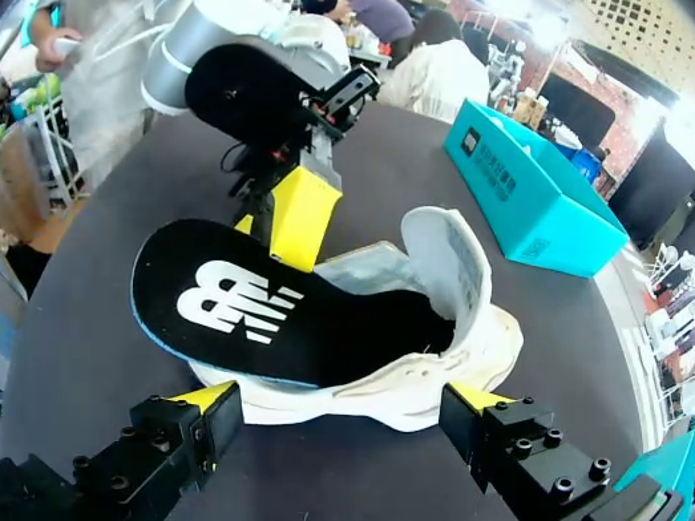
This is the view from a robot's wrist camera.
<question>does the camera sit more than 20cm from the spot at pixel (564, 315)
Return JSON.</question>
<answer>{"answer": true}</answer>
<question>Please give distance of the spot at pixel (564, 315) from the spot at pixel (371, 436). In centimeters, please. Return JSON.</question>
<answer>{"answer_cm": 36.7}</answer>
<question>Taking the spot at pixel (146, 259) as the reference, how far behind it is the spot at pixel (293, 106) in depth in centimeters? Return JSON.</question>
<answer>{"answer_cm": 7.2}</answer>
<question>Checking: how far is the spot at pixel (293, 106) from the spot at pixel (557, 255) in centimeters? Return JSON.</question>
<answer>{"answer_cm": 45.6}</answer>
<question>i need the depth for the spot at pixel (165, 76)
In centimeters, please. Return JSON.</question>
<answer>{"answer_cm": 19.4}</answer>
<question>Determine whether the spot at pixel (371, 436) is located at a distance greater than 10cm from the camera. Return JSON.</question>
<answer>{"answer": true}</answer>
